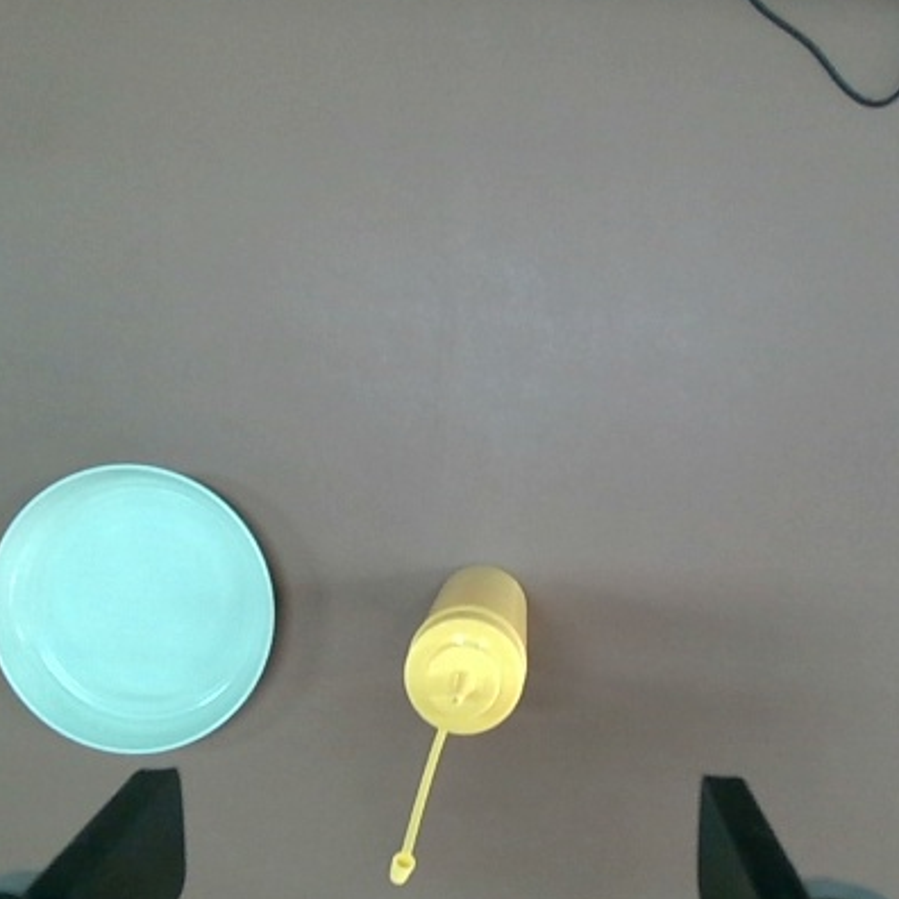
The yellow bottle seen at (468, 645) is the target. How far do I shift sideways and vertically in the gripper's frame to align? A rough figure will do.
1 cm left, then 6 cm down.
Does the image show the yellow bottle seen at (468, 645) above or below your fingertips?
Above.
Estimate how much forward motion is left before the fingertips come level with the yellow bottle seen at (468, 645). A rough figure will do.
Approximately 28 cm.
